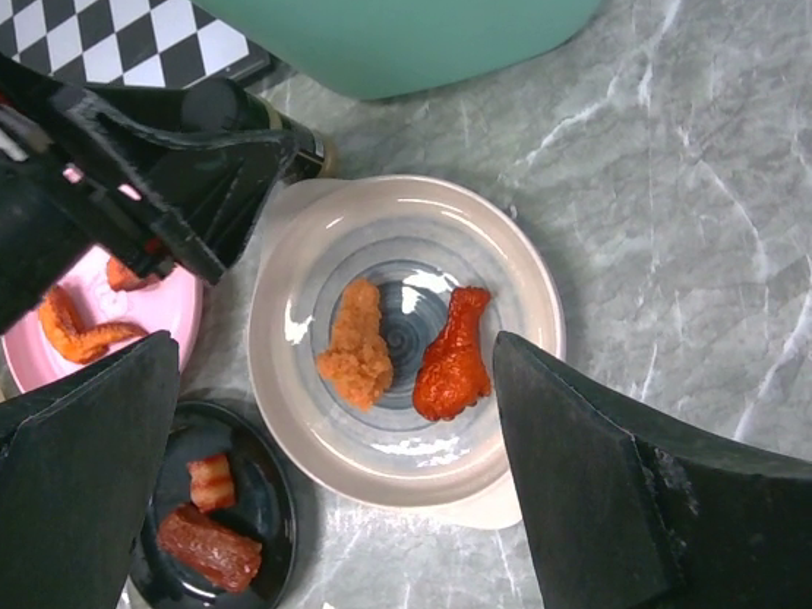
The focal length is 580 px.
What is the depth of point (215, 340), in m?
0.400
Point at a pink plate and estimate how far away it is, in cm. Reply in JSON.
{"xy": [170, 303], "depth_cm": 41.2}
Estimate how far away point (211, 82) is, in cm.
28.2
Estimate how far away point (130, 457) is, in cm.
11.7
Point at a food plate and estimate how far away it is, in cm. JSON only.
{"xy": [417, 236], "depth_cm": 33.2}
